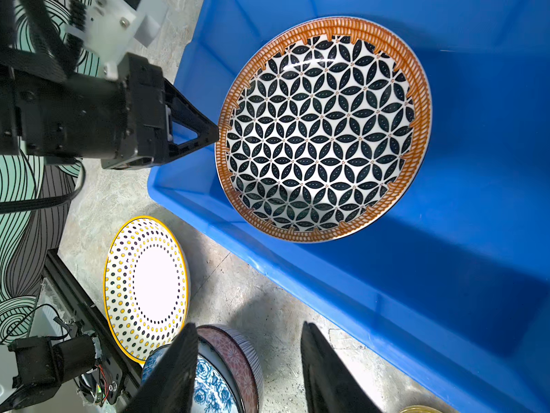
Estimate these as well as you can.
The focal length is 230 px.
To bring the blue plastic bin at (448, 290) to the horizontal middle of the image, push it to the left.
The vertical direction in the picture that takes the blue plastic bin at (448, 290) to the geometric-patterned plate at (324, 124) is up.
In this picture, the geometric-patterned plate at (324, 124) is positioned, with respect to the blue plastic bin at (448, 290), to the left.
